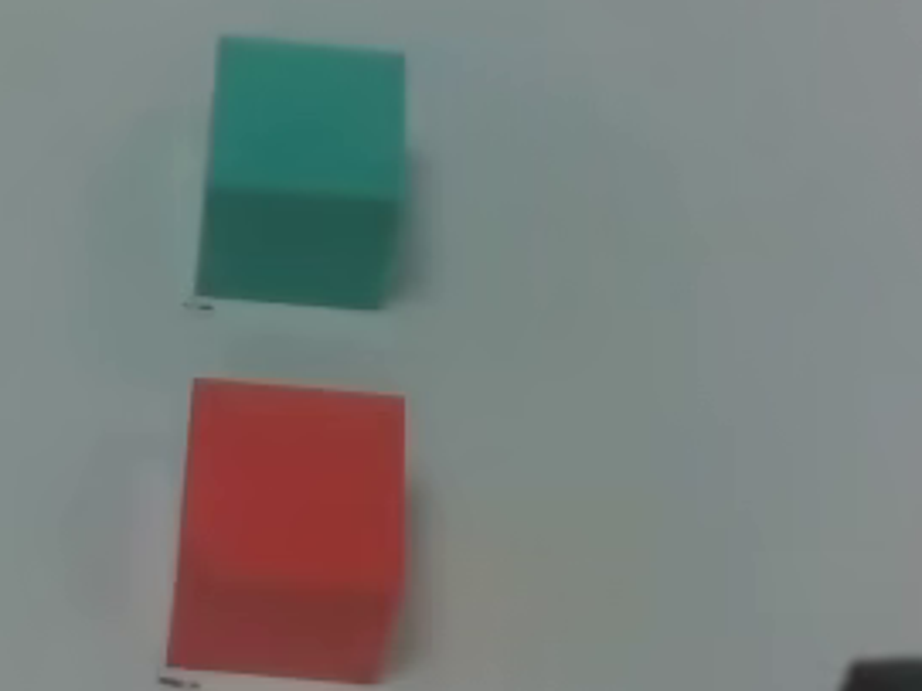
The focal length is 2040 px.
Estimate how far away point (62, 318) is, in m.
0.44
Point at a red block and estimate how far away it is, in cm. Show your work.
Position in the image: (294, 468)
Endpoints: (280, 677), (305, 388)
Apparent span = sqrt((305 - 280)**2 + (677 - 388)**2) = 290 px
Actual span ~ 5.4 cm
Depth = focal length * actual span / apparent span = 2040 * 5.4 / 290 = 38.0 cm
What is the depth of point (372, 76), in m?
0.43
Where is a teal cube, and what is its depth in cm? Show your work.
Position in the image: (301, 219)
Endpoints: (294, 301), (318, 44)
Apparent span = sqrt((318 - 294)**2 + (301 - 44)**2) = 258 px
Actual span ~ 5.5 cm
Depth = focal length * actual span / apparent span = 2040 * 5.5 / 258 = 43.5 cm
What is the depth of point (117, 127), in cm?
47.3
